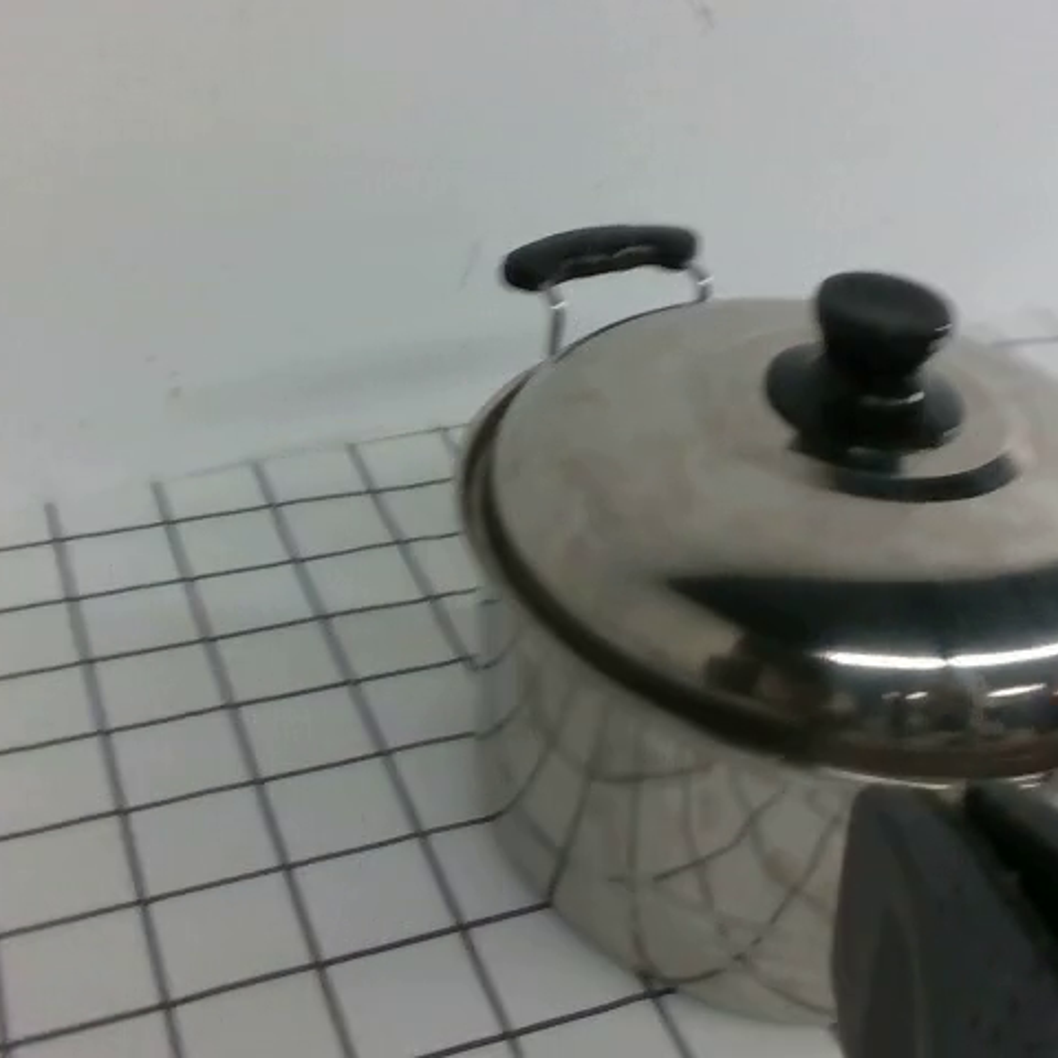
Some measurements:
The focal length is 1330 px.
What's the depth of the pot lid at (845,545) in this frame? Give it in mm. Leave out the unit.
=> 344
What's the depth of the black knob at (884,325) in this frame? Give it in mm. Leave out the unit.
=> 357
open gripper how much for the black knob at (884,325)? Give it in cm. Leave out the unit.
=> 3.4
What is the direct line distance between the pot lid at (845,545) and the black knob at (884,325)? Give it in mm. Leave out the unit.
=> 62
